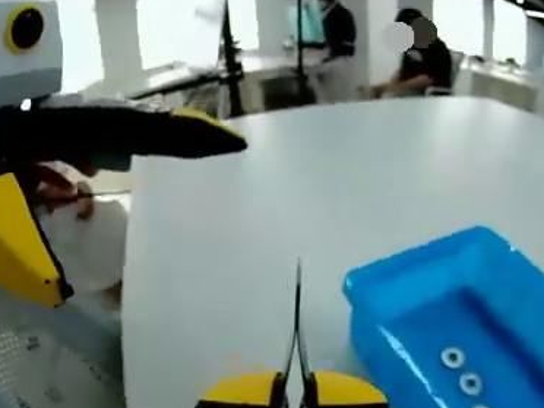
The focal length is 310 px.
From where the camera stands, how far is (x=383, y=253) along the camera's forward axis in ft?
0.835

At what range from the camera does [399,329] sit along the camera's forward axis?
0.179 metres

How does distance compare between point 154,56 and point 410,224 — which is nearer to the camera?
point 410,224

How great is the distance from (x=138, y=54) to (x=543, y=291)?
4333mm

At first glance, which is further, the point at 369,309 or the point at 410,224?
the point at 410,224

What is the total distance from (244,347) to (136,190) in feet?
1.040

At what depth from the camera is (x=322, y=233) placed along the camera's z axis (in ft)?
0.950

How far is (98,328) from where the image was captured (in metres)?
0.194

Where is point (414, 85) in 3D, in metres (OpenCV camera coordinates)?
(0.912, -0.785, 1.758)

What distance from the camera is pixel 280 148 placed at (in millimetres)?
501

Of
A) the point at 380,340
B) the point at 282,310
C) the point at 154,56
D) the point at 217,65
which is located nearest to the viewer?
the point at 380,340

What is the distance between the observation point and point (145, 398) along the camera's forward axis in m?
0.154

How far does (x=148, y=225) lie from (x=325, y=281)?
21.0cm

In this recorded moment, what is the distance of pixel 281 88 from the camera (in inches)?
95.95

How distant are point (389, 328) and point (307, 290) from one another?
2.76 inches

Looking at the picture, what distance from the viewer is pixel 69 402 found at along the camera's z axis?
139 mm

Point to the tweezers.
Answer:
(297, 310)

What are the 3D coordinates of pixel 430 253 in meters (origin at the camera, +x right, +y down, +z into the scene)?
(0.100, 0.031, 0.175)
